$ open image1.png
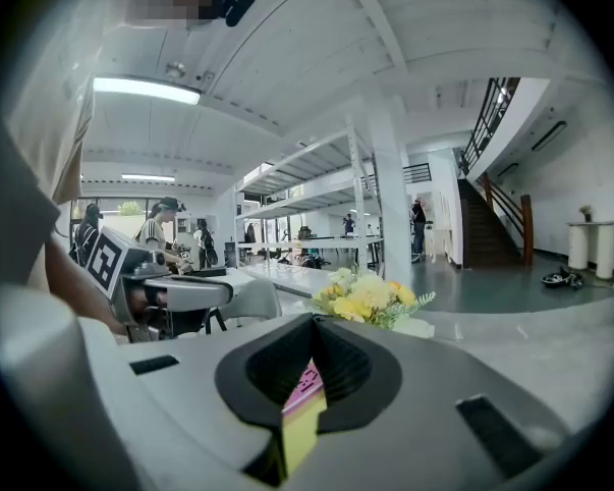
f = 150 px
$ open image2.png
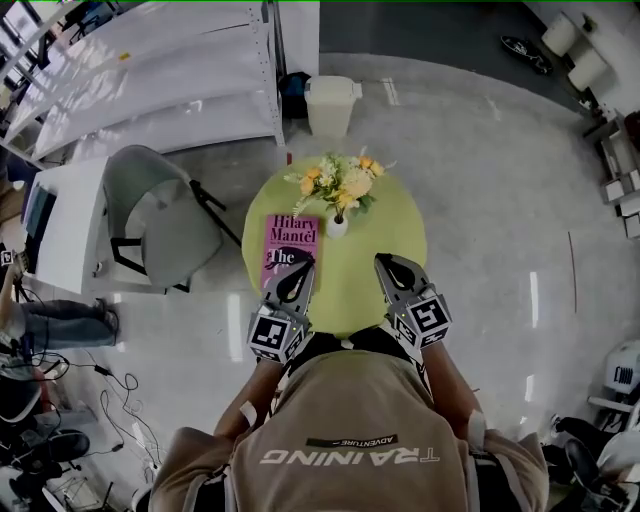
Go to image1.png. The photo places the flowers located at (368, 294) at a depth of 0.24 m.
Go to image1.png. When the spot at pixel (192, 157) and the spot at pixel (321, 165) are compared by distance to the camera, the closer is the spot at pixel (321, 165).
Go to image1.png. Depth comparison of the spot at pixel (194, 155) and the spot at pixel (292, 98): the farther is the spot at pixel (194, 155).
